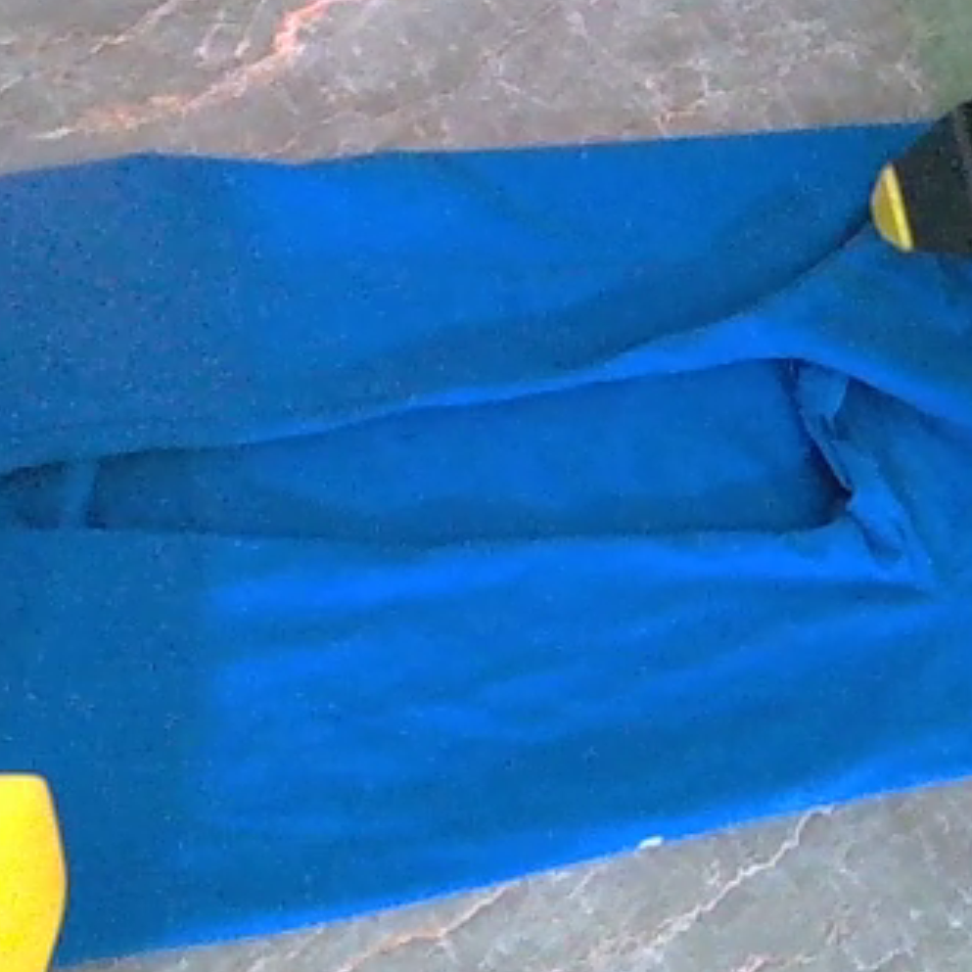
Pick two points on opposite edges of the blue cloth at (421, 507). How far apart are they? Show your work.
Real size: about 24.6 cm
Edge pixels: (392, 157), (453, 889)
Size in pixels = sqrt((453 - 392)^2 + (889 - 157)^2) = 735 px
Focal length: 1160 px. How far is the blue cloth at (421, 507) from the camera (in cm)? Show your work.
Distance from the camera = focal length * real size / size in pixels = 1160 * 24.6 / 735 = 38.8 cm
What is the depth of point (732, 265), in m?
0.46
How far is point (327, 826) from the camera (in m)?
0.34
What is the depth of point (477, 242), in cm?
42.4
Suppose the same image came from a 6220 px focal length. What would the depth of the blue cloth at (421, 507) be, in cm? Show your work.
Distance from the camera = focal length * real size / size in pixels = 6220 * 24.6 / 735 = 208.2 cm
